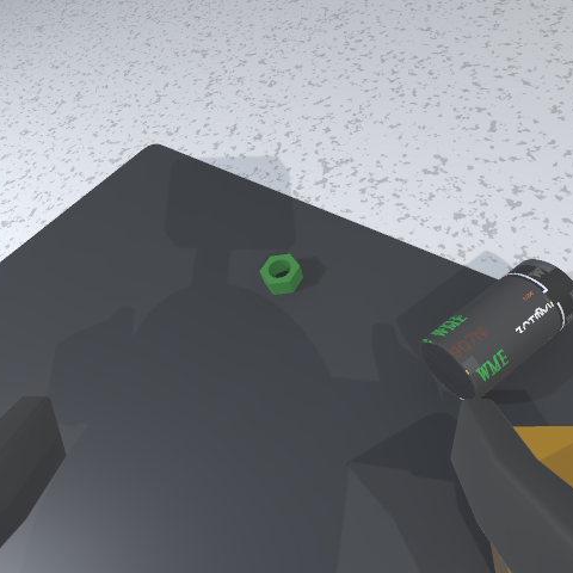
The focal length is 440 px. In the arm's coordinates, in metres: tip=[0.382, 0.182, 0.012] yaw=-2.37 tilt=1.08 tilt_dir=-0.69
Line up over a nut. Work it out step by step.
Nut: at (278, 267)
Spot straight below the gripper: (298, 483)
Gap right in the image: about -0.010 m
Gap up in the image: about 0.093 m
Image right, in the arm's axes = (cos(yaw), sin(yaw)) = (cos(-2.37), sin(-2.37)) = (-0.717, -0.697)
Image up, in the arm's axes = (-sin(yaw), cos(yaw)) = (0.697, -0.717)
Move = gap right * image right + gap up * image up = -0.010 * (-0.717, -0.697) + 0.093 * (0.697, -0.717) = (0.072, -0.060) m
New position = tip + move = (0.382, 0.182) + (0.072, -0.060) = (0.454, 0.122) m
Length of the move = sqrt(0.072^2 + (-0.060)^2) = 0.094 m
Lined up to begin with (within 0.02 m)? 0.094 >= 0.02, so no
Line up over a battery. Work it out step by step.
Battery: at (500, 328)
Spot straight below the gripper: (298, 483)
Gap right in the image: about 0.070 m
Gap up in the image: about 0.038 m
Image right, in the arm's axes = (cos(yaw), sin(yaw)) = (cos(-2.37), sin(-2.37)) = (-0.717, -0.697)
Image up, in the arm's axes = (-sin(yaw), cos(yaw)) = (0.697, -0.717)
Move = gap right * image right + gap up * image up = 0.070 * (-0.717, -0.697) + 0.038 * (0.697, -0.717) = (-0.024, -0.076) m
New position = tip + move = (0.382, 0.182) + (-0.024, -0.076) = (0.358, 0.106) m
Length of the move = sqrt((-0.024)^2 + (-0.076)^2) = 0.080 m
Lined up to begin with (within 0.02 m)? 0.080 >= 0.02, so no
